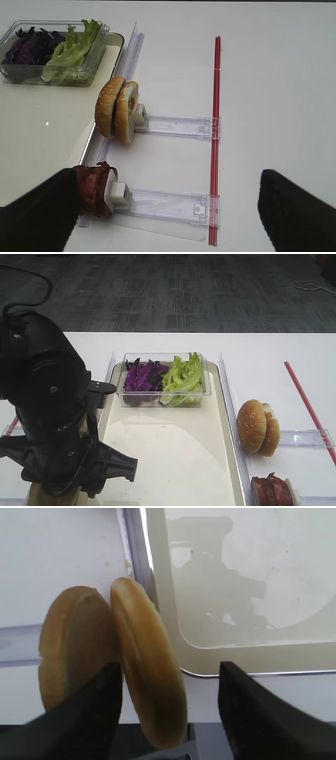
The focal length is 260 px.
[INFO] the spot at (181, 750) depth value: 41 centimeters.
[INFO] depth to the spot at (185, 602): 19 centimeters.
[INFO] the spot at (178, 568) camera depth: 18 centimeters.
[INFO] farther object (the spot at (324, 681) | the spot at (305, 537)): The spot at (324, 681).
[INFO] range the spot at (181, 750) to the spot at (94, 574): 33 centimeters.
[INFO] the spot at (94, 574) depth from viewpoint: 19 centimeters.
[INFO] distance from camera to the spot at (148, 545): 16 centimeters.
